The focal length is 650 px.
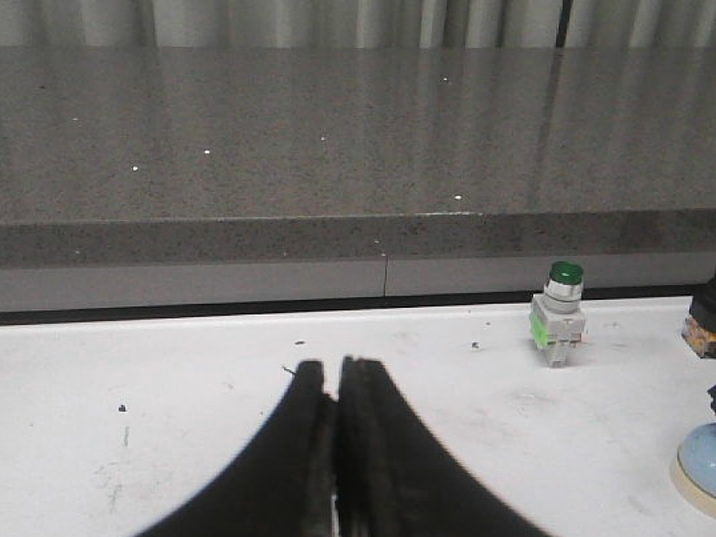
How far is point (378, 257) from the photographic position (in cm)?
56.2

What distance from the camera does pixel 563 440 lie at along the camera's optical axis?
0.456 meters

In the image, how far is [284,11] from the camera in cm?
104.9

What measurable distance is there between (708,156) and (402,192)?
332 millimetres

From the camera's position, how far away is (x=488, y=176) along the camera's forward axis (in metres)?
0.614

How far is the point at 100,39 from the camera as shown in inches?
41.47

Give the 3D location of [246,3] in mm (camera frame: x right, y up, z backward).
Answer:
(-186, 442, -1083)

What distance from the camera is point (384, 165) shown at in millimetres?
635

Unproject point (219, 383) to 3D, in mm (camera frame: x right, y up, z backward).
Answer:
(-105, -87, -496)

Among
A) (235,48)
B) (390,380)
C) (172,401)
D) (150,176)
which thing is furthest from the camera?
(235,48)

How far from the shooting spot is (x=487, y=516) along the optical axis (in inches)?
2.83

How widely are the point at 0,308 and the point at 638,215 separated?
54.3 cm

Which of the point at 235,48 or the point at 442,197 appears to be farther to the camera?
the point at 235,48

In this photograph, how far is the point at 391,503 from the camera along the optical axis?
7.6 centimetres

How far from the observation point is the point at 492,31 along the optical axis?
111.9 cm

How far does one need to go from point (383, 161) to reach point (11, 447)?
39.7cm

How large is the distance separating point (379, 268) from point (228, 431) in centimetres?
19.5

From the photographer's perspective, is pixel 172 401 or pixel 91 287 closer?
pixel 172 401

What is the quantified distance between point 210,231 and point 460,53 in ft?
2.261

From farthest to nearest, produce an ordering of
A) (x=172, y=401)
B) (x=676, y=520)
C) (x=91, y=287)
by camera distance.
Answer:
(x=91, y=287) > (x=172, y=401) > (x=676, y=520)

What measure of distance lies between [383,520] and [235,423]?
0.403m

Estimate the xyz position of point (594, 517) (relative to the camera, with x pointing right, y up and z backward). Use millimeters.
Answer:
(142, -150, -402)

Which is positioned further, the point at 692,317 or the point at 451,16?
the point at 451,16
